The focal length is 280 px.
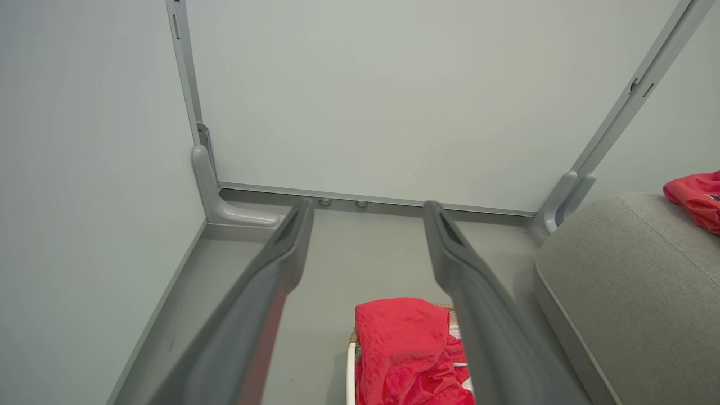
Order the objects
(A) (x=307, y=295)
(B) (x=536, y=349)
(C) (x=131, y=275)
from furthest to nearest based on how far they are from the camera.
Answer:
(A) (x=307, y=295) > (C) (x=131, y=275) > (B) (x=536, y=349)

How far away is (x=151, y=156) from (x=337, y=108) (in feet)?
1.192

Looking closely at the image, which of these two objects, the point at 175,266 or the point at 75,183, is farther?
the point at 175,266

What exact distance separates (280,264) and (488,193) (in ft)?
2.664

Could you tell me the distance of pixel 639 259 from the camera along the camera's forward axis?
409 mm

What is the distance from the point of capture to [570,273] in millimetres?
515

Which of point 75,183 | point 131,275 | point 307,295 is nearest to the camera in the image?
point 75,183

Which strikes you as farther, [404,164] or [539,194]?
[539,194]

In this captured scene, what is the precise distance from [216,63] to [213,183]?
241mm

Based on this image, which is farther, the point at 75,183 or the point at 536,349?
the point at 75,183

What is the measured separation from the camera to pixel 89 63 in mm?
258

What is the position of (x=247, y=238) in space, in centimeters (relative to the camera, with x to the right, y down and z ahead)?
(-28.1, 11.3, 67.5)

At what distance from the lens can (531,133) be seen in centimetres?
67.6

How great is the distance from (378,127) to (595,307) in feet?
1.775

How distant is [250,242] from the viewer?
26.42 inches

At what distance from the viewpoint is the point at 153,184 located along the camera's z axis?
0.395 m

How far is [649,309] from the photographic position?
37.7cm

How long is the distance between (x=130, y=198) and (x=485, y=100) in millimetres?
681

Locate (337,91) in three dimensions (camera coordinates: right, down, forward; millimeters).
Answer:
(-50, -219, 583)

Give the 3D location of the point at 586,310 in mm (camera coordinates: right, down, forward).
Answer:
(404, 209, 471)

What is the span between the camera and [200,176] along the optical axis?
0.527 m

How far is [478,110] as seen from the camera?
2.069ft

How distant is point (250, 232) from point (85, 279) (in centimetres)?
41.1
